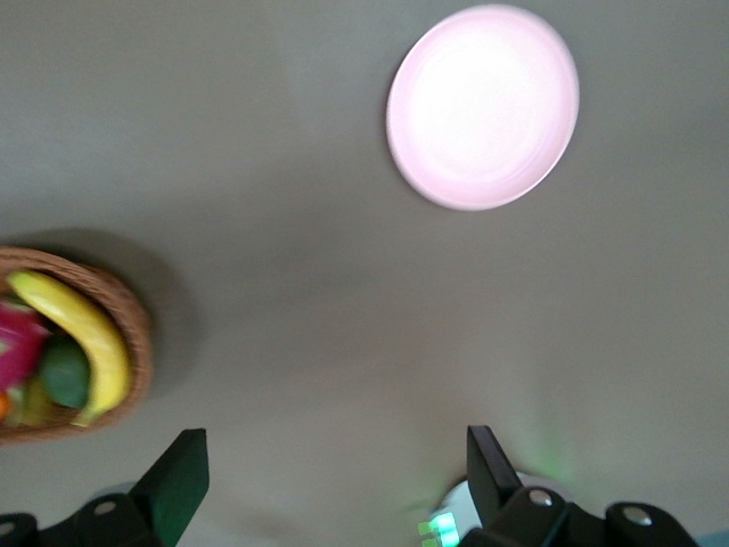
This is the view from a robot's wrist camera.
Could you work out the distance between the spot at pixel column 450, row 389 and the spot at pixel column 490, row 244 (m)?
about 0.214 m
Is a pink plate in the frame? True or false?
true
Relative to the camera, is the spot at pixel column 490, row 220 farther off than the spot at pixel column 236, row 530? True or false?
false
